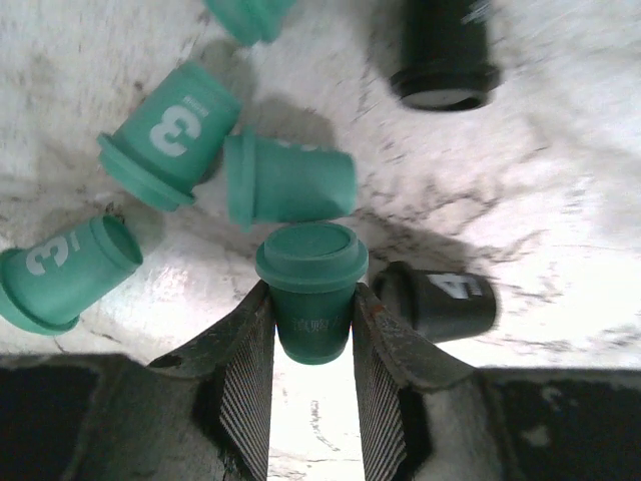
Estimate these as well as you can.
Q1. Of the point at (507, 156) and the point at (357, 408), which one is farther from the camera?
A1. the point at (357, 408)

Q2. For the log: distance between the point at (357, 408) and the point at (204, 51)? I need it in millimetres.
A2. 166 mm

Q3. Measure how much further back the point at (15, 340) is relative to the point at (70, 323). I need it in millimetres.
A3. 23 mm

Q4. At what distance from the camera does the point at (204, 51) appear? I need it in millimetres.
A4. 140 mm

